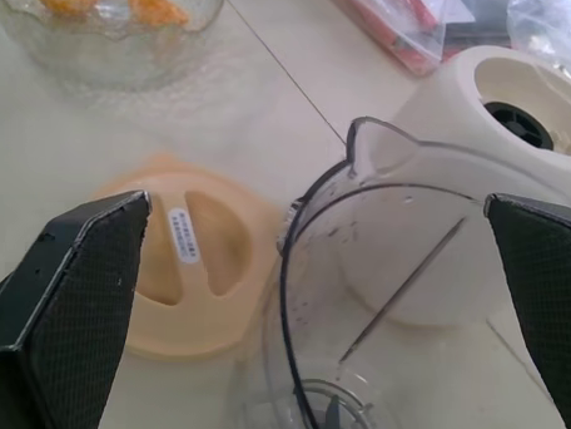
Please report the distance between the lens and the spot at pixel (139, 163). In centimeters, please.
33.8

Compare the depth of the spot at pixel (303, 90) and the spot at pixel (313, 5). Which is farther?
spot at pixel (313, 5)

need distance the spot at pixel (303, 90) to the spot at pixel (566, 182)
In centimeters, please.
25.0

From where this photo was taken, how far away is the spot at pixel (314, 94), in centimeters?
43.6

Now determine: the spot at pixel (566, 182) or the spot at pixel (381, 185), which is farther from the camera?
spot at pixel (566, 182)

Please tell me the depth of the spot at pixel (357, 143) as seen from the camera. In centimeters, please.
15.7

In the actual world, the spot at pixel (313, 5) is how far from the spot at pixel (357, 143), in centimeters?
42.4

